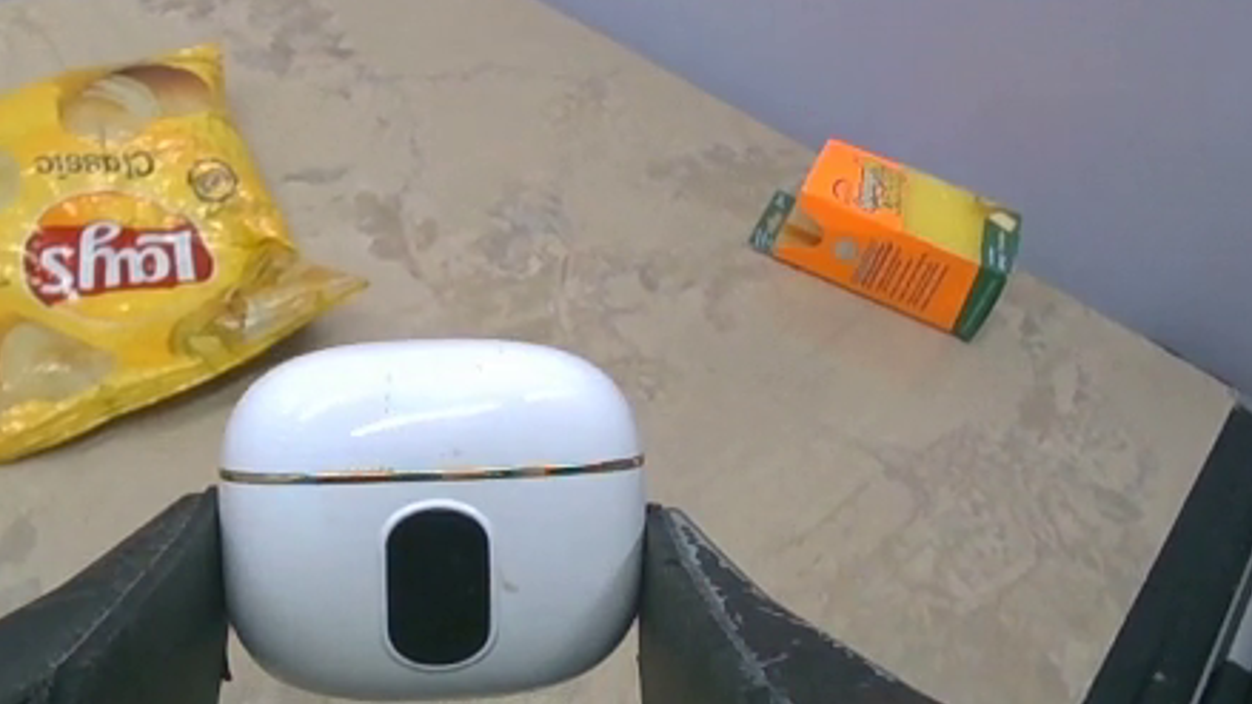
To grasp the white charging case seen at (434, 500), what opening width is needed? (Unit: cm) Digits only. 5.0
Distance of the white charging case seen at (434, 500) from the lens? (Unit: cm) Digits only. 12.9
